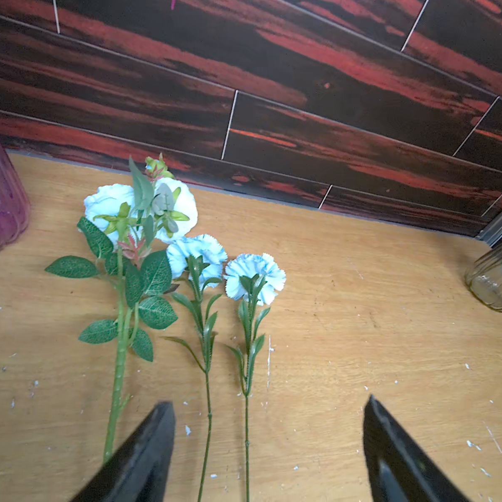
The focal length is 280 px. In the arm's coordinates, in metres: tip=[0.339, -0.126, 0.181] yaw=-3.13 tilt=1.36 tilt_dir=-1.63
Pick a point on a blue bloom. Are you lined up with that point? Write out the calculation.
Blue bloom: pixel (248, 265)
Where the gripper would land if lowered straight down: below the image
Gap right in the image ≈ 0.022 m
Gap up in the image ≈ 0.201 m
Image right, in the arm's axes = (cos(yaw), sin(yaw)) = (cos(-3.13), sin(-3.13)) = (-1.000, -0.012)
Image up, in the arm's axes = (-sin(yaw), cos(yaw)) = (0.012, -1.000)
Move = gap right * image right + gap up * image up = 0.022 * (-1.000, -0.012) + 0.201 * (0.012, -1.000) = (-0.020, -0.201) m
Goal = tip + move = (0.339, -0.126) + (-0.020, -0.201) = (0.319, -0.327) m
Length of the move = sqrt((-0.020)^2 + (-0.201)^2) = 0.202 m
Lined up (within 0.02 m)? 0.202 >= 0.02, so no
